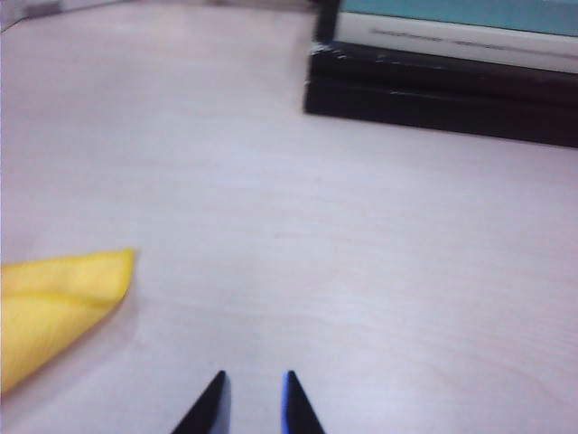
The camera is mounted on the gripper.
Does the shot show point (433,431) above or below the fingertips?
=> below
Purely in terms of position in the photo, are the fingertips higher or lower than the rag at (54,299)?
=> lower
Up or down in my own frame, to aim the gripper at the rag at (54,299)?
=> down
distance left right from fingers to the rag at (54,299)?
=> 10.3 cm left
